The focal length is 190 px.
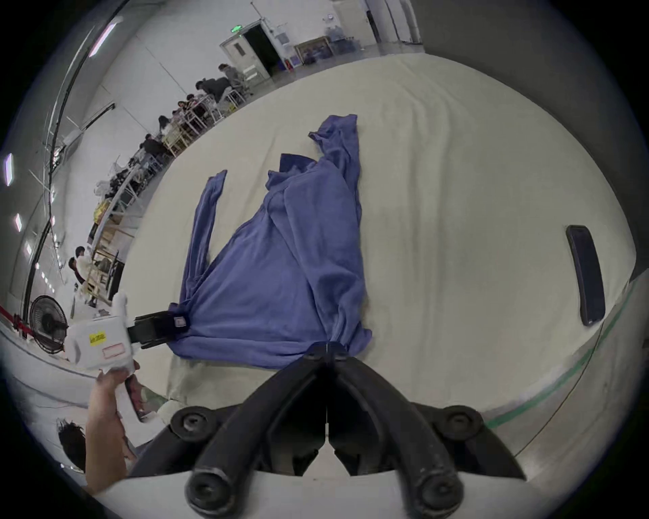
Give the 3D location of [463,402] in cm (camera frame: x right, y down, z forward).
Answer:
(14.4, 14.8, 12.6)

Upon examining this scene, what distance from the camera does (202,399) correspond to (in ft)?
0.749

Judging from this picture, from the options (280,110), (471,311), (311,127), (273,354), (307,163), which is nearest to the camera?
(471,311)

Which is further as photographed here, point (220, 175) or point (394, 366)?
point (220, 175)

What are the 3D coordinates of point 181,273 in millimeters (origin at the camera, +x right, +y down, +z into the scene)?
(-335, 33, 367)

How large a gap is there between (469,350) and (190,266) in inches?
19.01

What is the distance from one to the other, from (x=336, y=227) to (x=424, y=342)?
170 millimetres

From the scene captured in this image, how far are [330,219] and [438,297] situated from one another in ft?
0.528

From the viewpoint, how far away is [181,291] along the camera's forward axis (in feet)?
1.093

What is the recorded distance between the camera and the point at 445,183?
229mm

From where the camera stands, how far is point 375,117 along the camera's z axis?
34.9 centimetres

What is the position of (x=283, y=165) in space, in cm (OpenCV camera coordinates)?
(-8.2, -18.6, 34.5)

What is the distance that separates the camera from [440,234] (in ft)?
0.679

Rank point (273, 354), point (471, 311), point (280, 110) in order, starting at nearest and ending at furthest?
point (471, 311) → point (273, 354) → point (280, 110)

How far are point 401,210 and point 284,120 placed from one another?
51.4 centimetres

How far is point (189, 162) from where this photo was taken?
0.763 metres

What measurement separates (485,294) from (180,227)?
690 mm

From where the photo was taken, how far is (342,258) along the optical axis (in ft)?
0.741

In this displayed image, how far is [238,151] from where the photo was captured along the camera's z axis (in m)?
0.514

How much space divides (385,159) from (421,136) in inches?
3.95

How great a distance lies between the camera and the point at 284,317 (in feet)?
0.771

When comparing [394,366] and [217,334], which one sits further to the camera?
[217,334]
